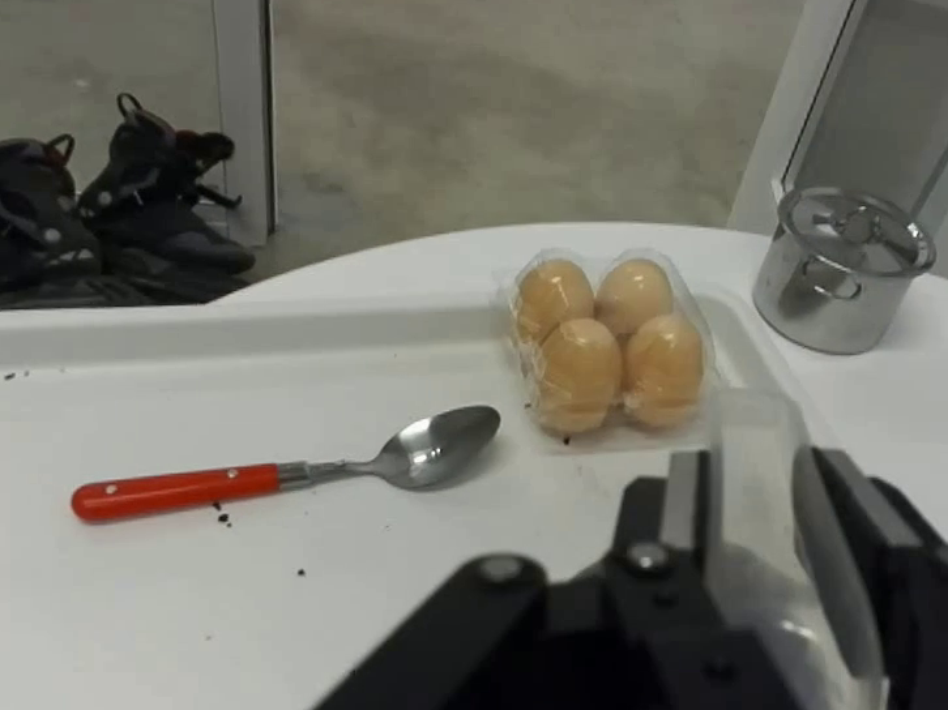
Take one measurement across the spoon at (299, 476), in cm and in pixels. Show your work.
True size ≈ 18.0 cm
Endpoints: (88, 520), (491, 438)
Apparent size = √((491 - 88)² + (520 - 438)²) = 411 px
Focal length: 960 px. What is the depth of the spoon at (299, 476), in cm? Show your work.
Depth = focal length · true size / apparent size = 960 · 18.0 / 411 = 42.0 cm
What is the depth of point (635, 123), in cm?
257.1
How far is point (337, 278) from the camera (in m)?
0.565
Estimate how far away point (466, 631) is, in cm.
11.2
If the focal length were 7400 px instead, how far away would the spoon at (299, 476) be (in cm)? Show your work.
Depth = focal length · true size / apparent size = 7400 · 18.0 / 411 = 324.1 cm
